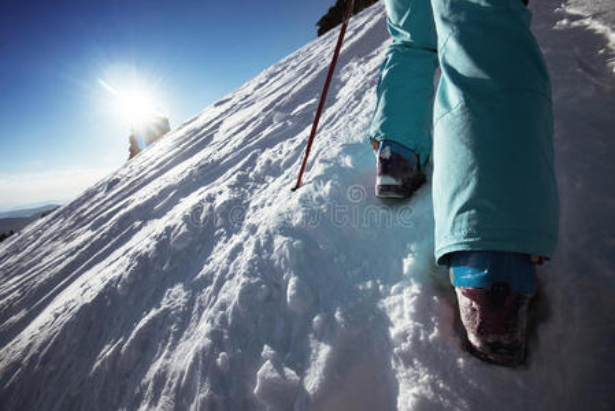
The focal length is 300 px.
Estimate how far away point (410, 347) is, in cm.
46.0
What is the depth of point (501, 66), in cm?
38.3
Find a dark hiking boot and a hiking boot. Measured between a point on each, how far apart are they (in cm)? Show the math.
Dark hiking boot: at (495, 322), depth ~ 38.1 cm
Hiking boot: at (493, 302), depth ~ 37.4 cm
Offset in the image plane ~ 2.9 cm
Depth offset = 38.1 - 37.4 = 0.7 cm
Straight-line distance = sqrt(offset in the image plane**2 + depth offset**2) = sqrt(2.9**2 + 0.7**2) = 3.0 cm
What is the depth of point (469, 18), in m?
0.409
